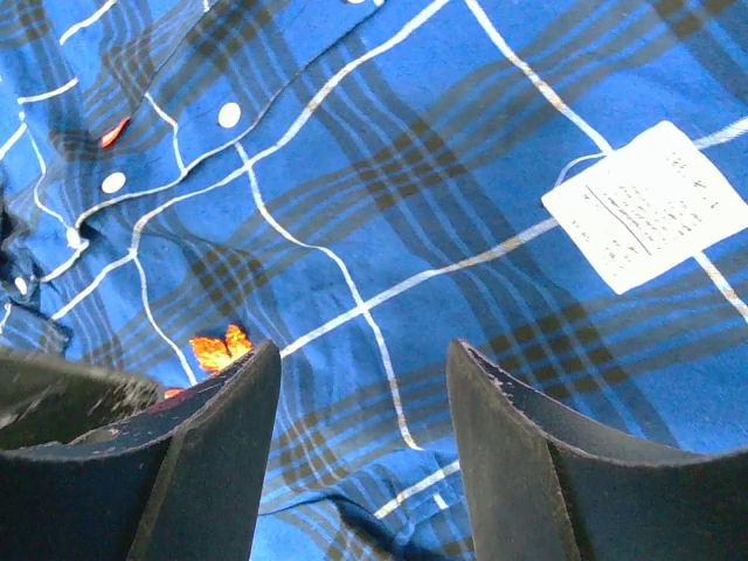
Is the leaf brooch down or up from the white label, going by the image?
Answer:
down
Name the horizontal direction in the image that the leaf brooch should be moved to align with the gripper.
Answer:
right
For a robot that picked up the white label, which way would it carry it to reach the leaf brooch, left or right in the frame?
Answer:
left
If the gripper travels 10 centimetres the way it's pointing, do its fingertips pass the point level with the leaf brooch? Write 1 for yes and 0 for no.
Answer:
1
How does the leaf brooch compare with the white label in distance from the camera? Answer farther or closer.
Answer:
farther
